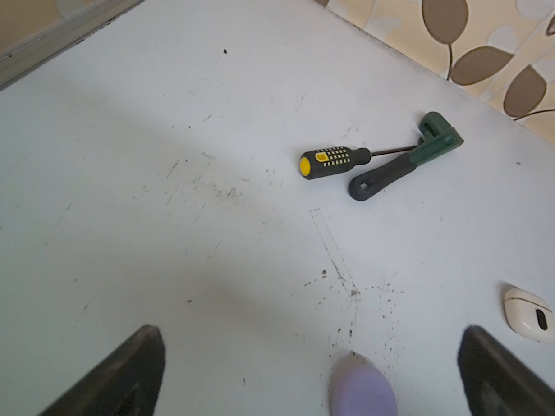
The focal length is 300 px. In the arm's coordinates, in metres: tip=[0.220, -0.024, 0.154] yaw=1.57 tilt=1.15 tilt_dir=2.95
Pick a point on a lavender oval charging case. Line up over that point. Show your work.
Lavender oval charging case: at (363, 400)
Going straight down, the gripper lands at: (223, 386)
Offset right in the picture ≈ 0.094 m
Offset up in the picture ≈ -0.008 m
Picture right, in the arm's axes = (cos(yaw), sin(yaw)) = (cos(1.57), sin(1.57)) = (0.001, 1.000)
Picture up, in the arm's axes = (-sin(yaw), cos(yaw)) = (-1.000, 0.001)
Move = offset right · picture right + offset up · picture up = 0.094 · (0.001, 1.000) + (-0.008) · (-1.000, 0.001) = (0.008, 0.094) m
Goal = tip + move = (0.220, -0.024) + (0.008, 0.094) = (0.228, 0.070) m
Distance to move = √(0.008² + 0.094²) = 0.094 m
Lined up already (within 0.02 m)? 0.094 ≥ 0.02, so no
